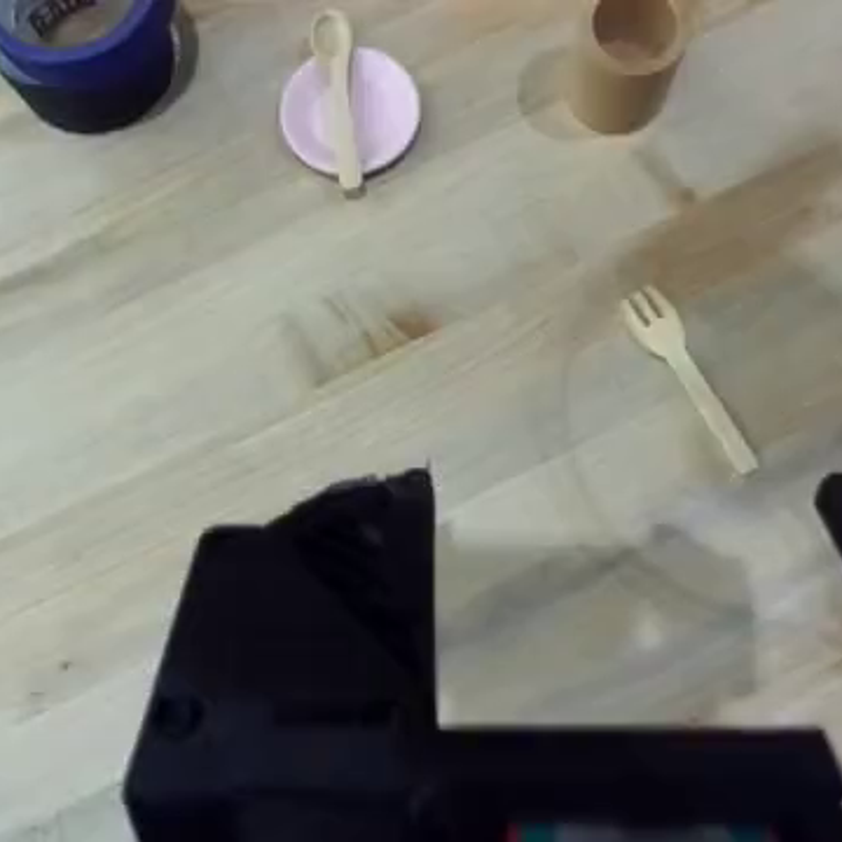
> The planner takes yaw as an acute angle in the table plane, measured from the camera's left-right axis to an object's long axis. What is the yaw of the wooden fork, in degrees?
about 65 degrees
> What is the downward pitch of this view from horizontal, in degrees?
about 78 degrees
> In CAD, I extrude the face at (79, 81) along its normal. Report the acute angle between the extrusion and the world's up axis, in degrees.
about 89 degrees
